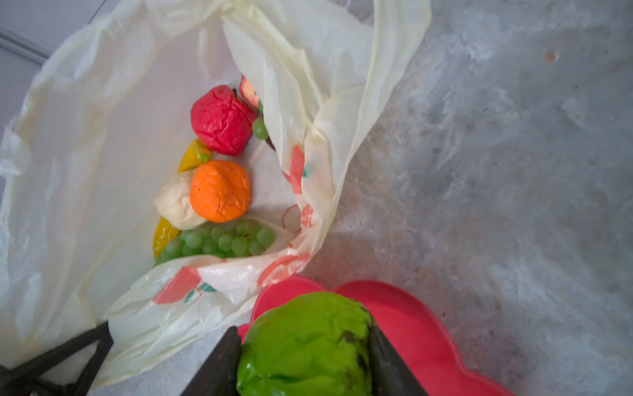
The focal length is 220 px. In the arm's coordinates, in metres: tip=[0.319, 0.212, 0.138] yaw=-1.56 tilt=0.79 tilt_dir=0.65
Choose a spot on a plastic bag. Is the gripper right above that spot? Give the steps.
Plastic bag: pixel (93, 149)
Where the gripper would land: (379, 287)
Gap right in the image ≈ -0.176 m
Gap up in the image ≈ 0.103 m
Image right, in the arm's axes = (cos(yaw), sin(yaw)) = (cos(-1.56), sin(-1.56)) = (0.011, -1.000)
Image up, in the arm's axes = (-sin(yaw), cos(yaw)) = (1.000, 0.011)
Move = gap right × image right + gap up × image up = -0.176 × (0.011, -1.000) + 0.103 × (1.000, 0.011) = (0.101, 0.177) m
New position = tip + move = (0.319, 0.212) + (0.101, 0.177) = (0.420, 0.389) m
Length of the move = √(0.101² + 0.177²) = 0.204 m
Lined up (within 0.02 m)? 0.204 ≥ 0.02, so no
